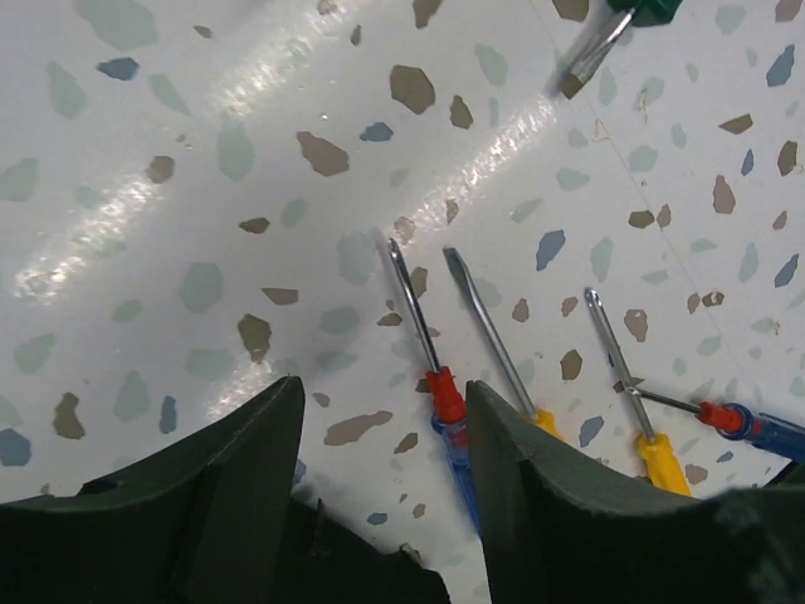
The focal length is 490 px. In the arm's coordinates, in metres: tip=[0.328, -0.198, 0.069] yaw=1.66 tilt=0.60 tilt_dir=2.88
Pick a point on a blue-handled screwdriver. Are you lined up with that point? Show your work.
Blue-handled screwdriver: pixel (764, 430)
Where the gripper would land if it went straight down: (356, 327)
Error right in the image ≈ 0.221 m
Error up in the image ≈ -0.072 m
Image right, in the arm's axes = (cos(yaw), sin(yaw)) = (cos(1.66), sin(1.66)) = (-0.089, 0.996)
Image up, in the arm's axes = (-sin(yaw), cos(yaw)) = (-0.996, -0.089)
Move = error right × image right + error up × image up = 0.221 × (-0.089, 0.996) + (-0.072) × (-0.996, -0.089) = (0.052, 0.227) m
New position = tip + move = (0.328, -0.198) + (0.052, 0.227) = (0.380, 0.029) m
Length of the move = √(0.052² + 0.227²) = 0.233 m
Lined up (within 0.02 m)? 0.233 ≥ 0.02, so no
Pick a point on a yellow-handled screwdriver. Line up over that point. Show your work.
Yellow-handled screwdriver: pixel (667, 477)
Where the gripper would land if it went straight down: (356, 327)
Error right in the image ≈ 0.163 m
Error up in the image ≈ -0.093 m
Image right, in the arm's axes = (cos(yaw), sin(yaw)) = (cos(1.66), sin(1.66)) = (-0.089, 0.996)
Image up, in the arm's axes = (-sin(yaw), cos(yaw)) = (-0.996, -0.089)
Move = error right × image right + error up × image up = 0.163 × (-0.089, 0.996) + (-0.093) × (-0.996, -0.089) = (0.078, 0.171) m
New position = tip + move = (0.328, -0.198) + (0.078, 0.171) = (0.406, -0.027) m
Length of the move = √(0.078² + 0.171²) = 0.188 m
Already lined up (within 0.02 m)? 0.188 ≥ 0.02, so no
